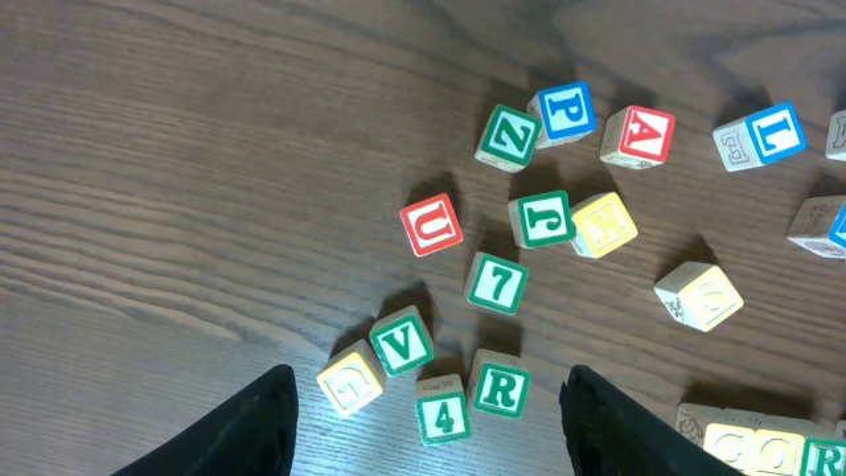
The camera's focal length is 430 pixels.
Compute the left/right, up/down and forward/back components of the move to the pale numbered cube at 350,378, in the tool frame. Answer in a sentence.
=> In the end effector's frame, the offset from the fingertips to the pale numbered cube at 350,378 is 0.044 metres left, 0.115 metres down and 0.122 metres forward.
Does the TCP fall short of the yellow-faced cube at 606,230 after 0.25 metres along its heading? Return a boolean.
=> false
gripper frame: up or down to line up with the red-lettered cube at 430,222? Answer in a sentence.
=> For pointing at the red-lettered cube at 430,222, the required vertical shift in the gripper frame is down.
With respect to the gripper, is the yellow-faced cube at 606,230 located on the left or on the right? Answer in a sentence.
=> The lateral correction needed for the yellow-faced cube at 606,230 is to the right.
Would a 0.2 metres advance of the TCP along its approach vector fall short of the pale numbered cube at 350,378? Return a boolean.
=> false
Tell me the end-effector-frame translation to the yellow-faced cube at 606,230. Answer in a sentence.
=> Using the gripper's own axes, the move from the fingertips to the yellow-faced cube at 606,230 is 0.107 metres right, 0.035 metres down and 0.160 metres forward.
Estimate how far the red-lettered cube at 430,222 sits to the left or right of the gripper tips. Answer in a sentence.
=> The lateral offset of the red-lettered cube at 430,222 from the gripper fingertips is 0.003 metres right.
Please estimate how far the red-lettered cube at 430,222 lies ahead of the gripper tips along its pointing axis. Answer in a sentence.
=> To be level with the red-lettered cube at 430,222, the gripper must still advance 0.162 metres.
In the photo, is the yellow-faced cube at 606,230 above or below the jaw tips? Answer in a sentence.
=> The yellow-faced cube at 606,230 appears above the jaw tips in the photo.
